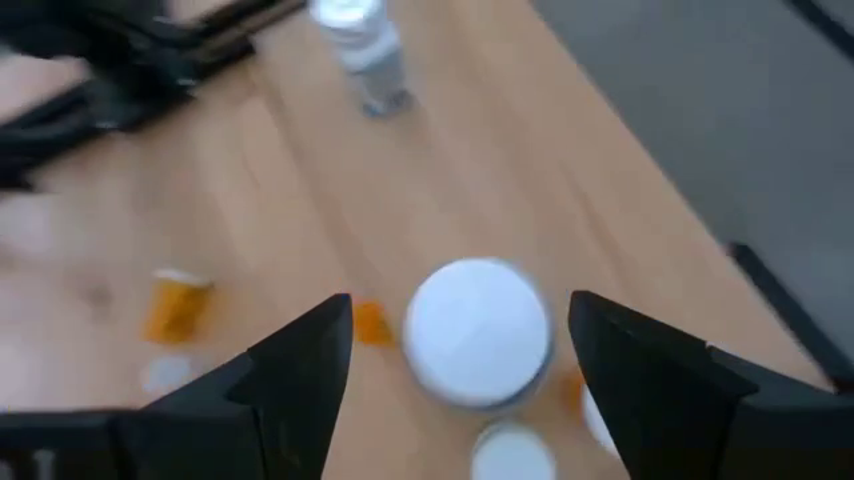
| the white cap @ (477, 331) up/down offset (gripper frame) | Down by 46 mm |
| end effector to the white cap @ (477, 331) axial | 65 mm |
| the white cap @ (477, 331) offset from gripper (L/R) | Right by 11 mm |
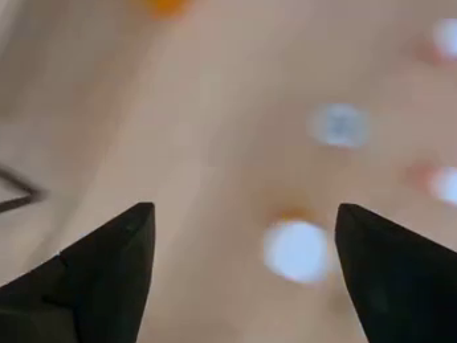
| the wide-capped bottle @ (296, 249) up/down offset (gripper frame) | Down by 115 mm |
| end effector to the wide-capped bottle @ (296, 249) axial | 174 mm |
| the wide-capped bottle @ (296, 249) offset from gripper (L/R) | Right by 56 mm |
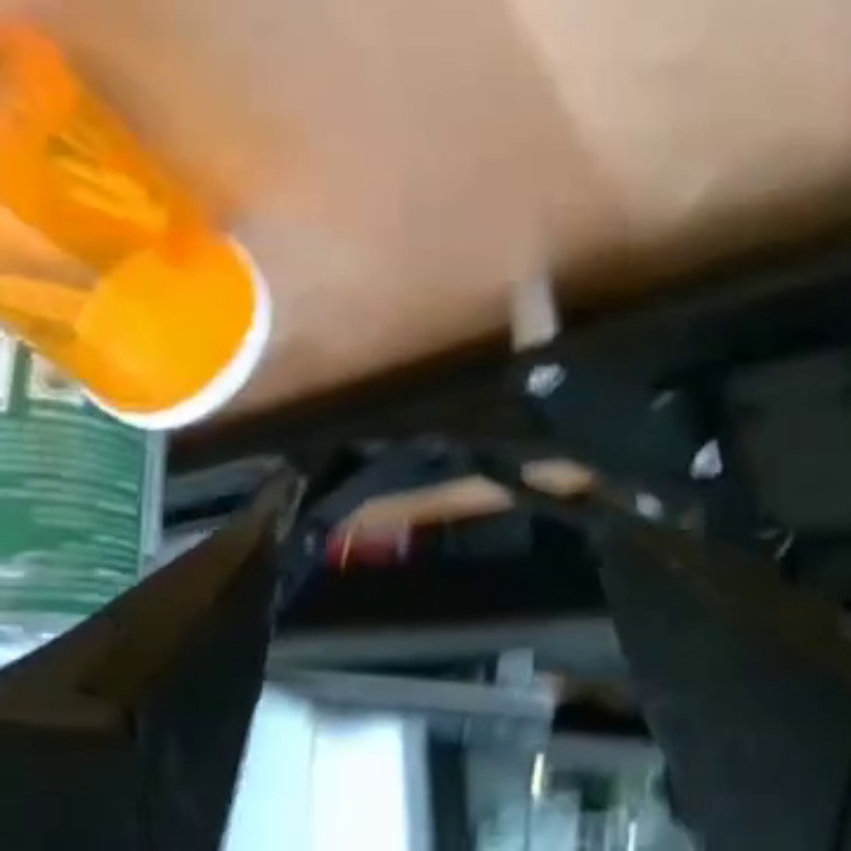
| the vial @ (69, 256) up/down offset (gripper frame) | Up by 37 mm |
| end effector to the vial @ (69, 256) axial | 38 mm |
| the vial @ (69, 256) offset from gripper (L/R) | Left by 61 mm |
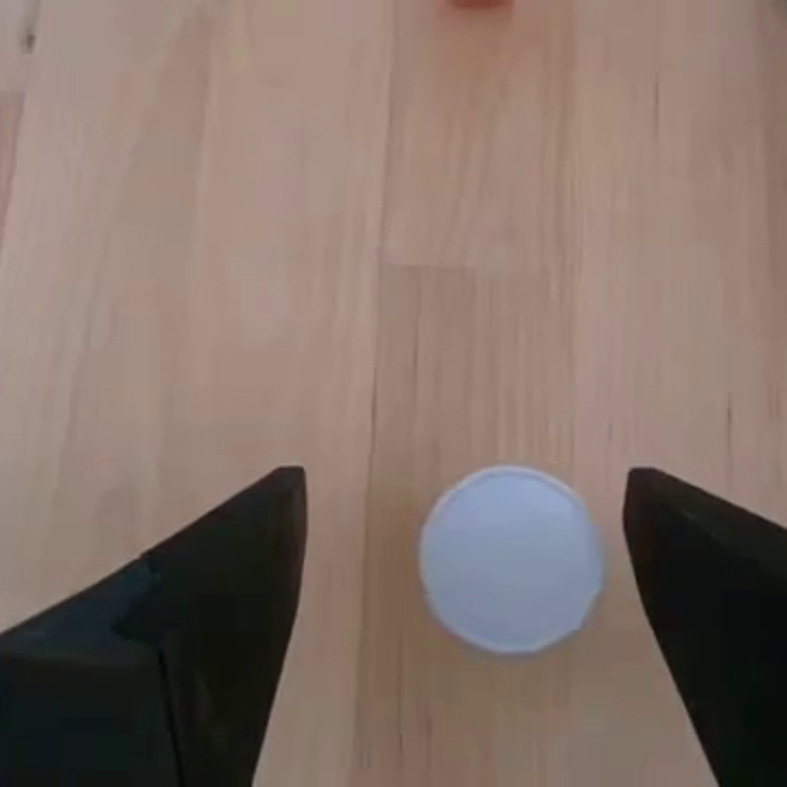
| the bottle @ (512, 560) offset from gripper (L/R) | Right by 4 mm |
